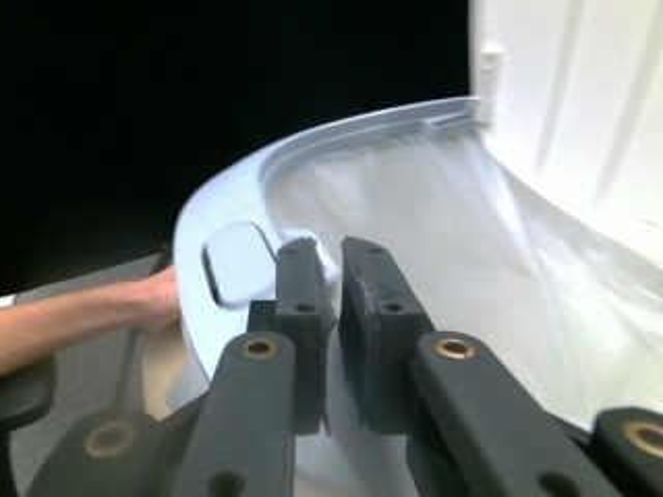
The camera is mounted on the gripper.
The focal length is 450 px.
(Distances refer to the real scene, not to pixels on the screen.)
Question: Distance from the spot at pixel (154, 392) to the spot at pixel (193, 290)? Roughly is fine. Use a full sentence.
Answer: A straight line from the spot at pixel (193, 290) to the spot at pixel (154, 392) would be 31 cm long.

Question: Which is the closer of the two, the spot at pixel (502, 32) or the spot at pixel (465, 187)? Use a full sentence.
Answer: Between the spot at pixel (465, 187) and the spot at pixel (502, 32), the nearer to the camera turns out to be the spot at pixel (502, 32).

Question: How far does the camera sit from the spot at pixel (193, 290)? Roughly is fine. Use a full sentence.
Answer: The scene depth at the spot at pixel (193, 290) is 14 cm.

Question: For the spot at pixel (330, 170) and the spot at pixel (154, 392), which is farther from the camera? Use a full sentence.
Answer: Of the pair the spot at pixel (330, 170) and the spot at pixel (154, 392), the one farther out is the spot at pixel (154, 392).

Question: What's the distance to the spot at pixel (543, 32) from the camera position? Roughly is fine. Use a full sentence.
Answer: The spot at pixel (543, 32) has a depth from the camera of 20 cm.

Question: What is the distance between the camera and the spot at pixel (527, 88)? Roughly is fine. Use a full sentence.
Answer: From where the picture was taken, the spot at pixel (527, 88) is about 21 cm away.

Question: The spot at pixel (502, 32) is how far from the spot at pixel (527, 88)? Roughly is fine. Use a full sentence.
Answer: The distance of the spot at pixel (527, 88) from the spot at pixel (502, 32) is about 3 cm.

